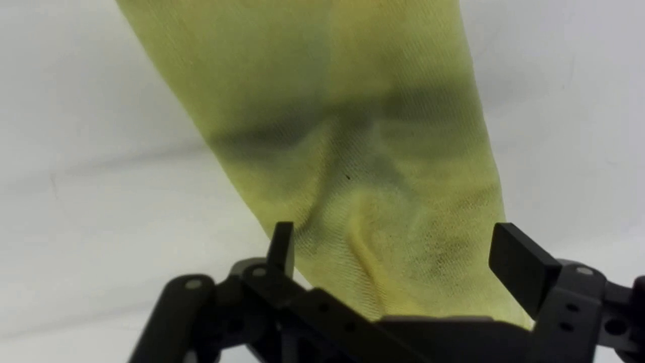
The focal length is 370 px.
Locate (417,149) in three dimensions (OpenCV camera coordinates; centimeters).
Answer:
(5.3, -1.9, 20.8)

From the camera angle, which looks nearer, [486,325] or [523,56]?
[486,325]

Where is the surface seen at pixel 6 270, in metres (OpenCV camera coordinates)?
(-0.170, 0.047, 0.198)

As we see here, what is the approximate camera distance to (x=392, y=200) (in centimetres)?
21.2

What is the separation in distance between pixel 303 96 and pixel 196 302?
4.94 inches

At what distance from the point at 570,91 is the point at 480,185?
0.09 metres

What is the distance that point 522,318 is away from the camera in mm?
233

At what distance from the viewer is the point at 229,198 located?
0.21 metres

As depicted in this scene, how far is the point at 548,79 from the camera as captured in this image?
0.735 feet

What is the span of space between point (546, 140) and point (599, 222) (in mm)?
82

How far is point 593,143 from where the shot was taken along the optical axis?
0.24m

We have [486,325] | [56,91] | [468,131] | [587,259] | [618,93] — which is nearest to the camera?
[486,325]

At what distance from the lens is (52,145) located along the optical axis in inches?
7.26

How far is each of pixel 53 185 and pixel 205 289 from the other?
13.9 cm

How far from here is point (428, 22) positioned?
0.19 m

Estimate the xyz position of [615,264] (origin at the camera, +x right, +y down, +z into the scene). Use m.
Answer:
(0.219, 0.061, 0.278)

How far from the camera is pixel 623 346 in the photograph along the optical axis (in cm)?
11.3

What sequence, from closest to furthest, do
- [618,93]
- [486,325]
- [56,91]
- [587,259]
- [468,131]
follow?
[486,325], [56,91], [468,131], [618,93], [587,259]

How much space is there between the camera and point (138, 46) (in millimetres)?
178

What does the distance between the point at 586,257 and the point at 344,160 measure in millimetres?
204

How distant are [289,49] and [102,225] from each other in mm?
137

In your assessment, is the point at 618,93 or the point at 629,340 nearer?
the point at 629,340

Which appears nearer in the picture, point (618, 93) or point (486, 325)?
point (486, 325)
